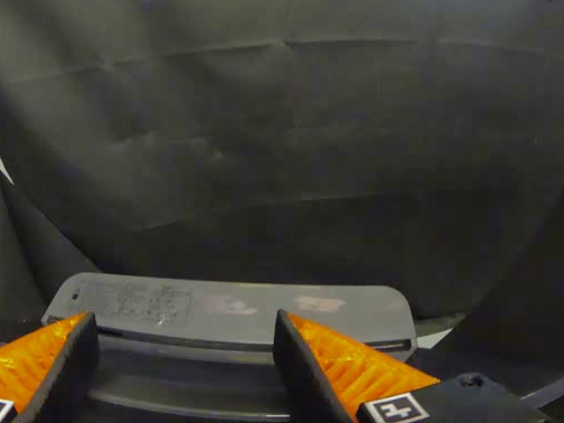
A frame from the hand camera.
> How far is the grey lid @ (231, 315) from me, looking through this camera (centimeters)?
34.2 centimeters
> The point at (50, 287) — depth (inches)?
28.3 inches
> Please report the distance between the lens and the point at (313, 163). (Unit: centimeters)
76.1 centimeters
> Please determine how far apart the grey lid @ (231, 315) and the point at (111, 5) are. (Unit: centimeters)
58.9 centimeters
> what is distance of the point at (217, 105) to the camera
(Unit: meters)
0.655 meters
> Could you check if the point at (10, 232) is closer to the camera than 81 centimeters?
Yes
